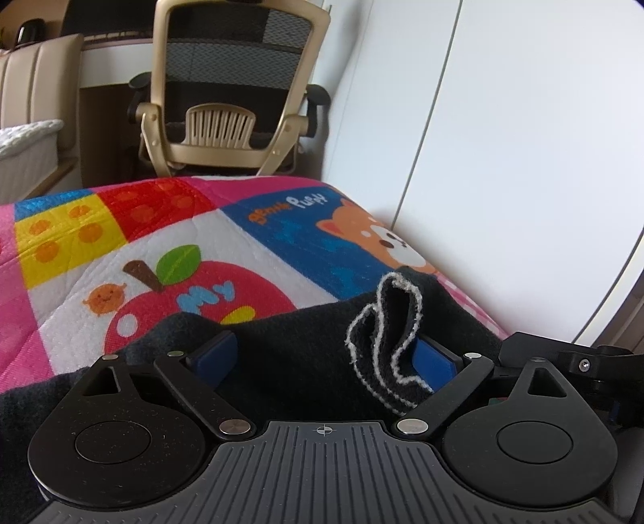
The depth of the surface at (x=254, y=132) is 76.8 cm.
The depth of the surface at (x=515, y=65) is 26.0 cm.
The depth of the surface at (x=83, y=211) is 20.6 cm.
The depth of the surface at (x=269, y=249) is 24.6 cm.
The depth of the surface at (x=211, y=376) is 10.2 cm.
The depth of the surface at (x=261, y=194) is 31.1 cm.
